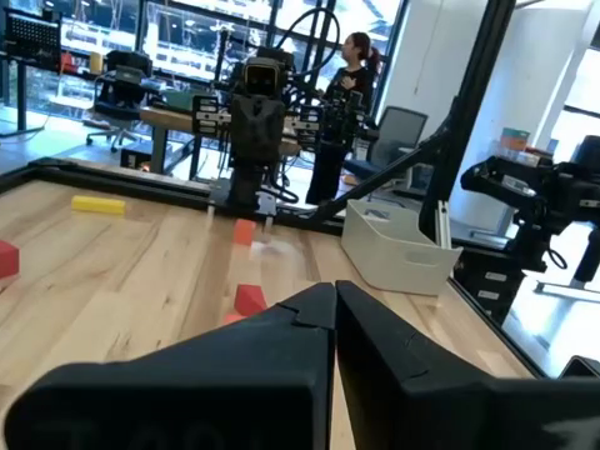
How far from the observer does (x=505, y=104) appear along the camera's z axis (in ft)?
13.592

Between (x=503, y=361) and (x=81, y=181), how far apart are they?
720mm

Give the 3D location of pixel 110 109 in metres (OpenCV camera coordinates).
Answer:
(-1.677, -1.024, 3.556)

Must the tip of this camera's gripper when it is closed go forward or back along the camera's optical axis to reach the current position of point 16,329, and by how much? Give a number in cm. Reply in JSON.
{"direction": "forward", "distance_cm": 23.9}

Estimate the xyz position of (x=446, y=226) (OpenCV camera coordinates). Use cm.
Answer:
(28.0, 0.4, 77.4)

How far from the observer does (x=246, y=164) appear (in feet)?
2.430

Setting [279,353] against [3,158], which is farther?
[3,158]

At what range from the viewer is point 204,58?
12.204 ft

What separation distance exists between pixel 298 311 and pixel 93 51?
4.169 m

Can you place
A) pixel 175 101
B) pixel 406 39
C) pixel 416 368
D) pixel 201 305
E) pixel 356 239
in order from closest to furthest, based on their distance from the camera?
pixel 416 368 < pixel 201 305 < pixel 356 239 < pixel 175 101 < pixel 406 39

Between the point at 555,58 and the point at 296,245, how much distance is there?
4.257 metres

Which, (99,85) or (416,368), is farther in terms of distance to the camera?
(99,85)

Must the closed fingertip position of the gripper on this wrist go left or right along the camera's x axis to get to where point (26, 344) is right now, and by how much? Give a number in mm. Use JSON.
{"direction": "left", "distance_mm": 239}

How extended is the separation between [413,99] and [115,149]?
2.949m

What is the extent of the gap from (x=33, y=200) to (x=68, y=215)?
7.3 centimetres

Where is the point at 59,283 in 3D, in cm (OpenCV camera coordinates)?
(-25.8, 6.2, 42.8)

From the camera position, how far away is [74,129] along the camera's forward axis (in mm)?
4296

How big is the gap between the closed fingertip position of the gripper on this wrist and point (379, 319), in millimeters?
31

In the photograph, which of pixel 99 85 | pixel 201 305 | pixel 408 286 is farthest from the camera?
pixel 99 85

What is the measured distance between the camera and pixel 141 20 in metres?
3.590

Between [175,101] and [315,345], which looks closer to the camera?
[315,345]

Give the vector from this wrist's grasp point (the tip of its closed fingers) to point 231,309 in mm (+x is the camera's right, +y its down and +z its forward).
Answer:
(-86, 76, 351)

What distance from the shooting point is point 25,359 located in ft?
1.048

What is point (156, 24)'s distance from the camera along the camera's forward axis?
11.847 feet

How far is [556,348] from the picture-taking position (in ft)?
8.511

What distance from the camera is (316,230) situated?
2.592 ft

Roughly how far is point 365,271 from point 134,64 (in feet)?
11.886
